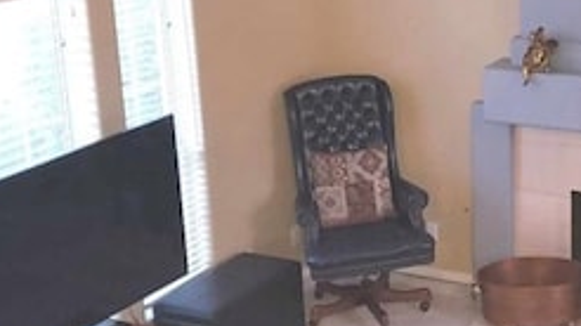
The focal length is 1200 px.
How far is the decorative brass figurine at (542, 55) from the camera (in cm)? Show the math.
Edges: (546, 30), (523, 84)
Physical size ≈ 28.4 cm
Apparent size = √((546 − 523)² + (84 − 30)²) = 59 px
Depth = focal length × physical size / apparent size = 1200 × 28.4 / 59 = 577.6 cm
